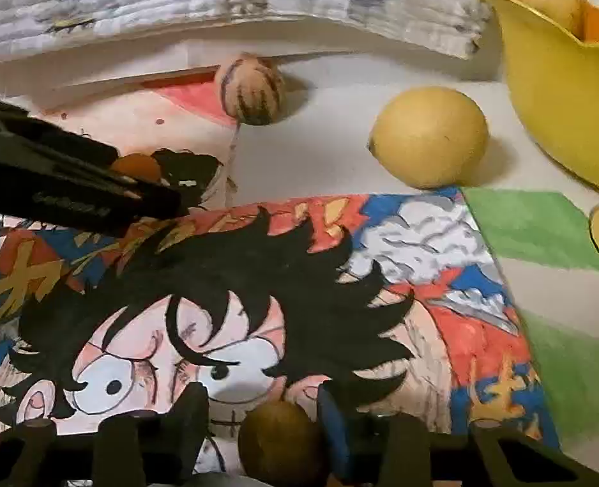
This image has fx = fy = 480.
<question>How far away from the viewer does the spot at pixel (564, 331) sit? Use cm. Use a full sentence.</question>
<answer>The range from the camera to the spot at pixel (564, 331) is 17.9cm.</answer>
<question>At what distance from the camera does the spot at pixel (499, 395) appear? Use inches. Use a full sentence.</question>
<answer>Looking through the camera, the spot at pixel (499, 395) is about 6.0in away.</answer>
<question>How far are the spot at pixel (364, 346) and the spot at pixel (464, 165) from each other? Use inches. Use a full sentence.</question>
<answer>The estimated distance from the spot at pixel (464, 165) to the spot at pixel (364, 346) is 4.4in.</answer>
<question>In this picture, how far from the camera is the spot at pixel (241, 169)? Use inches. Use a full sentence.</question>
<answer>The spot at pixel (241, 169) appears at a camera distance of 11.5in.</answer>
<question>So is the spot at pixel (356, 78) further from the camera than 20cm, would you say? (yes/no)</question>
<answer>Yes.</answer>
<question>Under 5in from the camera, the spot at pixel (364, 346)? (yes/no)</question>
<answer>No.</answer>
